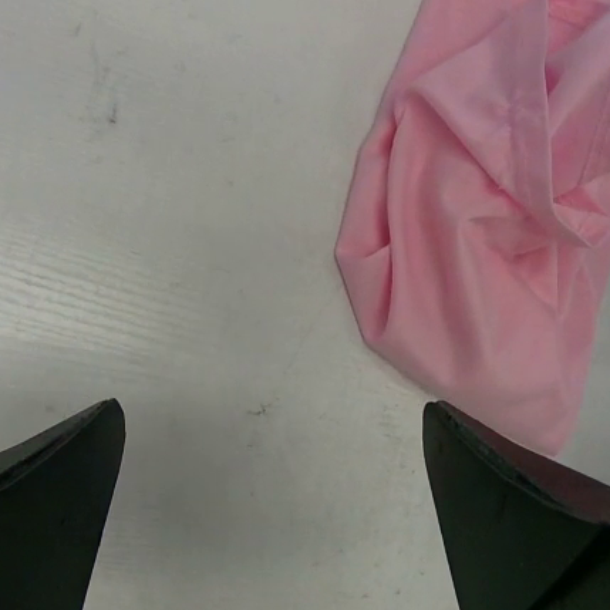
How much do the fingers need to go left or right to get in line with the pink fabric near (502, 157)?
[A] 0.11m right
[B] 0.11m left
A
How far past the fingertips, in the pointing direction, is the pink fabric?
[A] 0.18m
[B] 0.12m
A
